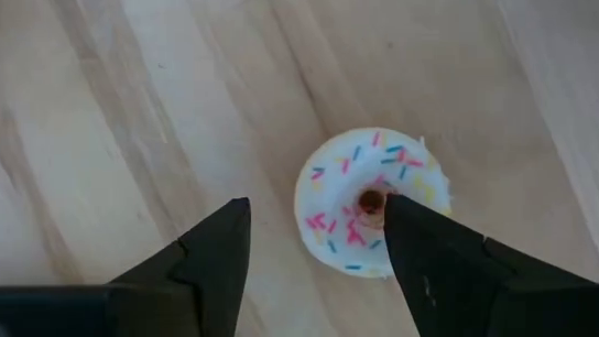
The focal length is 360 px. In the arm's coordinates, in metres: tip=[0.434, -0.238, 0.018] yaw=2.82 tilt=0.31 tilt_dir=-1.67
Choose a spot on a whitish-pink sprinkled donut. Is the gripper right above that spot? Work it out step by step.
Whitish-pink sprinkled donut: at (372, 202)
Where the gripper would land: (314, 199)
Error right in the image ≈ 0.018 m
Error up in the image ≈ -0.001 m
Image right, in the arm's axes = (cos(yaw), sin(yaw)) = (cos(2.82), sin(2.82)) = (-0.949, 0.316)
Image up, in the arm's axes = (-sin(yaw), cos(yaw)) = (-0.316, -0.949)
Move = error right · image right + error up · image up = 0.018 · (-0.949, 0.316) + (-0.001) · (-0.316, -0.949) = (-0.017, 0.007) m
New position = tip + move = (0.434, -0.238) + (-0.017, 0.007) = (0.417, -0.231) m
Distance to move = √((-0.017)² + 0.007²) = 0.018 m
Lined up (within 0.02 m)? 0.018 < 0.02, so yes
